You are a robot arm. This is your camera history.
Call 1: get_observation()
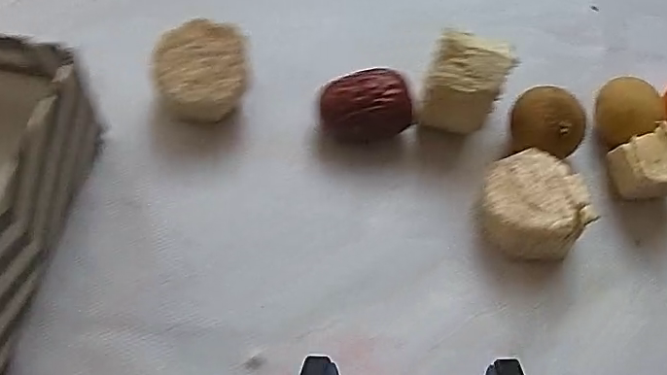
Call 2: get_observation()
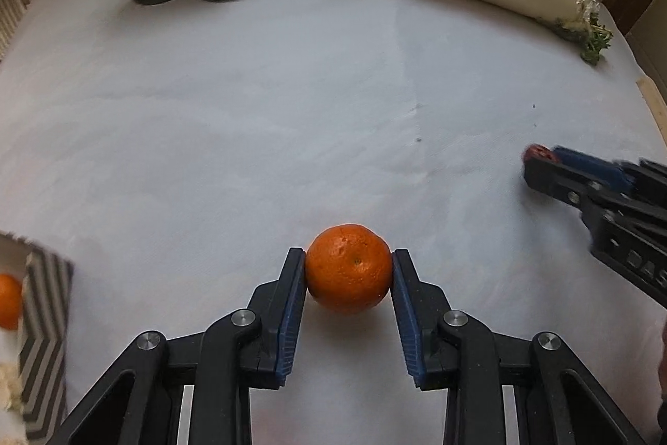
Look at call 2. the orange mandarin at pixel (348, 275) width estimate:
0.031 meters
